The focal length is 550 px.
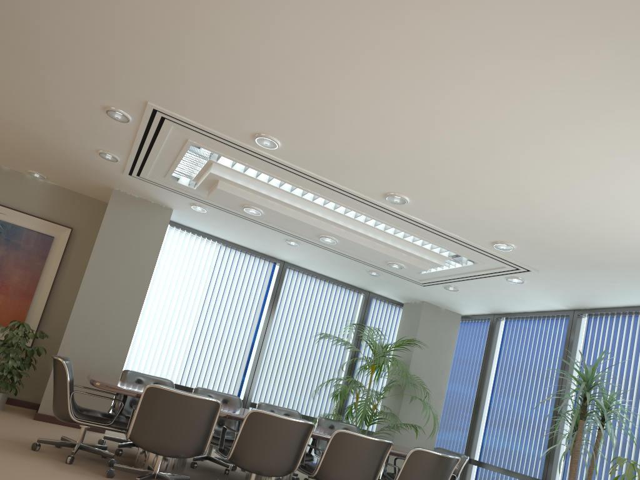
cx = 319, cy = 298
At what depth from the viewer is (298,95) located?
385 centimetres

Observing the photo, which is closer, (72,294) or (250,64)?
(250,64)

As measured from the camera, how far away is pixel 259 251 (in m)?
8.58

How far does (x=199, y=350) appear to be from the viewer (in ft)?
27.1

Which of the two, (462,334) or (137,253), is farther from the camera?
(462,334)

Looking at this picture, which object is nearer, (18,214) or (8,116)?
(8,116)

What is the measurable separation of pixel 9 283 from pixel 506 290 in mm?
6630

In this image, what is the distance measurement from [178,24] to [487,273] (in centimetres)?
462

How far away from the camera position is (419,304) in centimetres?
918

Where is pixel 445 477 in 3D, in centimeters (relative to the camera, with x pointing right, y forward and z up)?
(126, 553, -180)

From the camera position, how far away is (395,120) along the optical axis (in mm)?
3849

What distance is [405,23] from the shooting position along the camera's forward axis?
289cm

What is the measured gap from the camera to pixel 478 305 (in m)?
8.44

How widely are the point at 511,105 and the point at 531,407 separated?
5432mm

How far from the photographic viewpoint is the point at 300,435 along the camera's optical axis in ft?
15.9

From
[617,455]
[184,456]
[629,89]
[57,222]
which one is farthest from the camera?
[57,222]

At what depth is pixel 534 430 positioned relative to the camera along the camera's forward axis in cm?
754

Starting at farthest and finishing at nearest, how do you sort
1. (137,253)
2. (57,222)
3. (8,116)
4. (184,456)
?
1. (57,222)
2. (137,253)
3. (8,116)
4. (184,456)

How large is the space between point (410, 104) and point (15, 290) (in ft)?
20.1

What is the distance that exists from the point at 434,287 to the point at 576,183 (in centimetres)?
402

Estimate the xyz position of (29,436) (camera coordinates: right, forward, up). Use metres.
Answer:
(-2.91, 5.53, -1.38)

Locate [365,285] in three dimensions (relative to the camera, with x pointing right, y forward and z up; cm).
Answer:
(75, 901, 22)

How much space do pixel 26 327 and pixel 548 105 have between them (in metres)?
6.29
